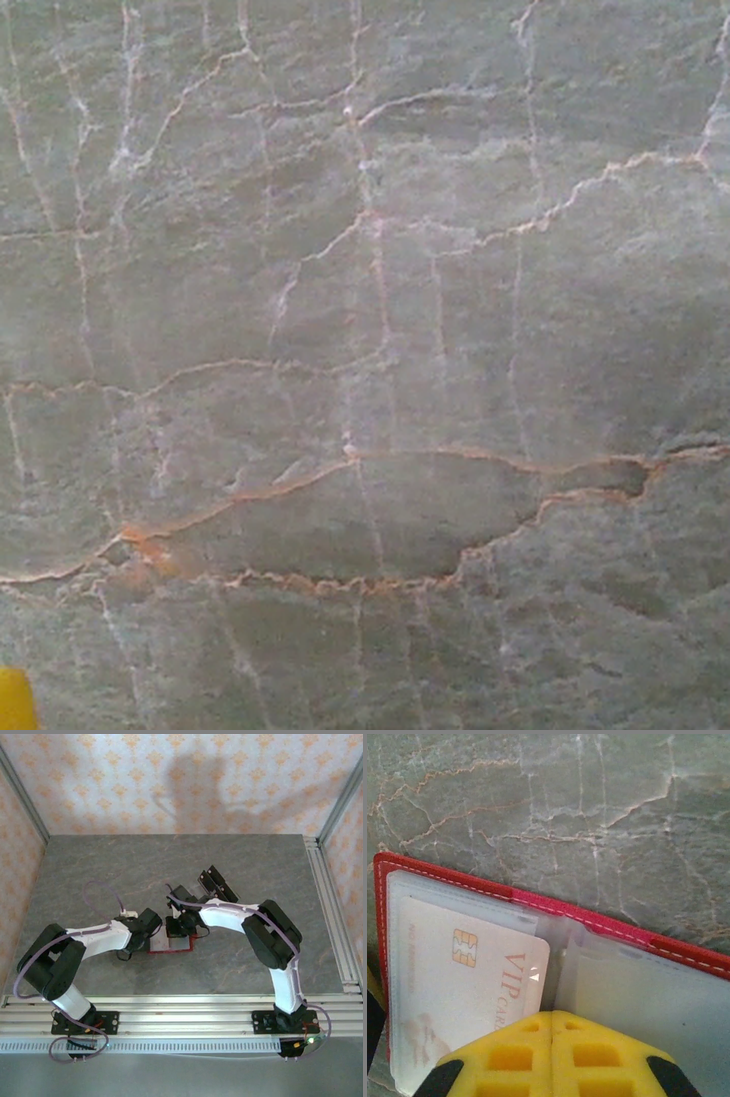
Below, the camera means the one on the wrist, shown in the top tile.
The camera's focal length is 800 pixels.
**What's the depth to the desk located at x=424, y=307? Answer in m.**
about 0.102 m

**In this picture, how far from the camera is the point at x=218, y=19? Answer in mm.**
about 114 mm

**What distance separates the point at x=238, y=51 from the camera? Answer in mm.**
about 113 mm

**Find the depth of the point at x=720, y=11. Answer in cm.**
about 9.0 cm

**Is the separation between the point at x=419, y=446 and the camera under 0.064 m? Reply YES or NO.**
NO

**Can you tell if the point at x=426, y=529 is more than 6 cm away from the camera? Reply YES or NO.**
YES

